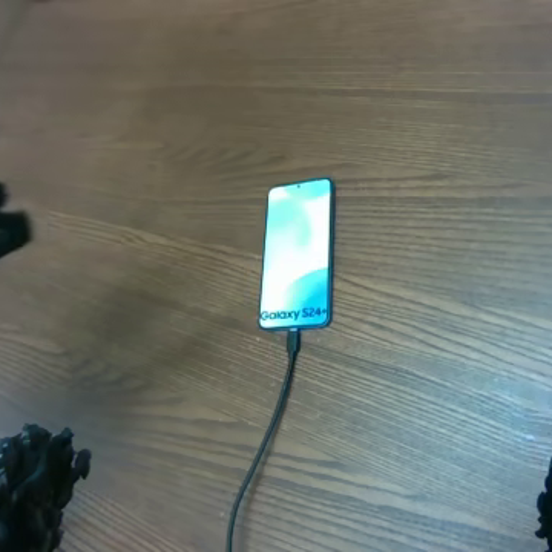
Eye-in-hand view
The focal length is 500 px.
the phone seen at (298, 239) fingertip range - 0.421 meters
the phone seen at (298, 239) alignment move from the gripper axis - left by 0.018 meters, down by 0.109 meters
